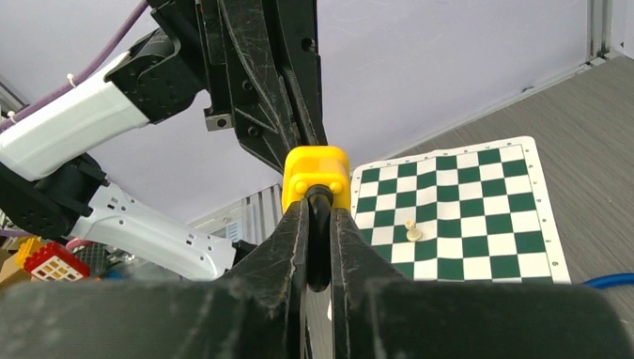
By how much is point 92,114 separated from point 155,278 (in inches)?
21.69

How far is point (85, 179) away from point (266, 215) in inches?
16.89

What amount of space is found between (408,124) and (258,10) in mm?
684

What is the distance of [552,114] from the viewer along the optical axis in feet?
2.347

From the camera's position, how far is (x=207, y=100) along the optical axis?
754mm

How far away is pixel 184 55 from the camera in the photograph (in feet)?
1.048

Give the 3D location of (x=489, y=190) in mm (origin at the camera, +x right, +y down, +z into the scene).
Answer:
(284, 18, 658)

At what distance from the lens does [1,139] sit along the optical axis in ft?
1.335

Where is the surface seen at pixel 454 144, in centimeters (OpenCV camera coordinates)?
(26.3, -6.7, 76.7)

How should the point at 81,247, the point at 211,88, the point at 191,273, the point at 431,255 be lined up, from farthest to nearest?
the point at 81,247
the point at 431,255
the point at 191,273
the point at 211,88

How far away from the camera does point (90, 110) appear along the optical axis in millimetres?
374

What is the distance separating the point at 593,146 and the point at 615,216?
0.470ft

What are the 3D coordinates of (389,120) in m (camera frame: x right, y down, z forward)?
(0.153, -0.124, 0.849)

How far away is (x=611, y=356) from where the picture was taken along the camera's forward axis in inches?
1.20

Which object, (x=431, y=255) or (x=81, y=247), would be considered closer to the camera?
(x=431, y=255)

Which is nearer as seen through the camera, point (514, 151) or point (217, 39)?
point (217, 39)

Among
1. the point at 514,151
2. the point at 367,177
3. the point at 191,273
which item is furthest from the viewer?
the point at 367,177

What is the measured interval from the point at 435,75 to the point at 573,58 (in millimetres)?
309

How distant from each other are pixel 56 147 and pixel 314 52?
1.035 feet

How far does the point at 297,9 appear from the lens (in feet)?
0.730

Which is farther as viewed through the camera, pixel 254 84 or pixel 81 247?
pixel 81 247

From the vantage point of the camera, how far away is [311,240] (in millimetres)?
131

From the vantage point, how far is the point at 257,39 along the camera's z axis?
0.217 meters
